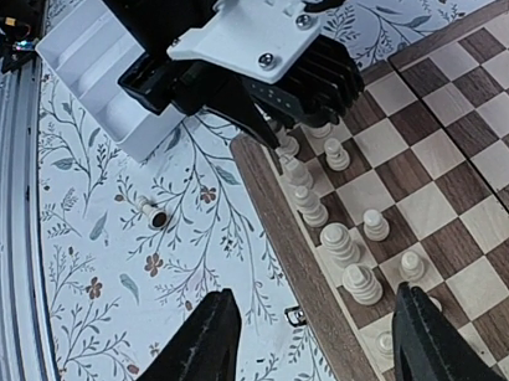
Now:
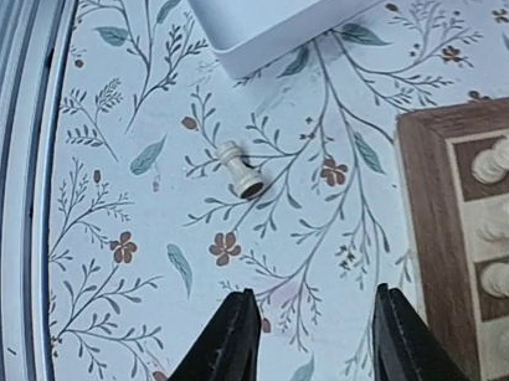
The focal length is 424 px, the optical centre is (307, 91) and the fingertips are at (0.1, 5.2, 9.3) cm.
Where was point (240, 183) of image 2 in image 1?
[150, 217]
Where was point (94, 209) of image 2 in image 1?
[72, 271]
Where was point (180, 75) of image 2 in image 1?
[109, 172]
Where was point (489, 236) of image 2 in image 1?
[301, 191]
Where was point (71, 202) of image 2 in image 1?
[57, 273]
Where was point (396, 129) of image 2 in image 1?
[231, 151]
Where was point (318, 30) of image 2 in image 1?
[183, 115]
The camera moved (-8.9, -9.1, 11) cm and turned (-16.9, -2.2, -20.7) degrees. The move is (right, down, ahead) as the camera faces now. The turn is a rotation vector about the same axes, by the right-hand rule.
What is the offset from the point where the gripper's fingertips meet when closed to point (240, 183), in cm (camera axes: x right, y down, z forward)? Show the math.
Match in image 1: (150, 217)
Lens distortion: noticeable, but triangulation still works here
With the camera's turn undone = (150, 217) rotated by (16.9, 2.2, 20.7) degrees = (160, 33)
Disparity in y = 33 − 183 = -150 px
Pixels from centre = 33 − 91 = -58 px
Depth = (focal length × move down − pixels from centre × move ahead) ÷ disparity = (424 × (-9.1) − (-58) × 11) ÷ (-150) = (-3858.4 − (-638)) ÷ (-150) = -3220.4 ÷ (-150) = 21.5 cm
Right of the camera ≈ -3.5 cm
Down from the camera ≈ 4.8 cm
Offset = (right, down, depth) − fingertips = (-3.5, 4.8, 21.5) − (0.1, 5.2, 9.3) = (-3.6, -0.4, 12.2) cm
Between the fingers? no
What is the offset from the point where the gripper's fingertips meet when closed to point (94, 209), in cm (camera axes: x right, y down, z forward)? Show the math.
Match in image 1: (72, 271)
Lens distortion: noticeable, but triangulation still works here
With the camera's turn undone = (72, 271) rotated by (16.9, 2.2, 20.7) degrees = (80, 54)
Disparity in y = 54 − 209 = -155 px
Pixels from centre = 54 − 91 = -37 px
Depth = (focal length × move down − pixels from centre × move ahead) ÷ disparity = (424 × (-9.1) − (-37) × 11) ÷ (-155) = (-3858.4 − (-407)) ÷ (-155) = -3451.4 ÷ (-155) = 22.3 cm
Right of the camera ≈ -12.6 cm
Down from the camera ≈ 7.0 cm
Offset = (right, down, depth) − fingertips = (-12.6, 7.0, 22.3) − (0.1, 5.2, 9.3) = (-12.7, 1.8, 13.0) cm
Between the fingers? no
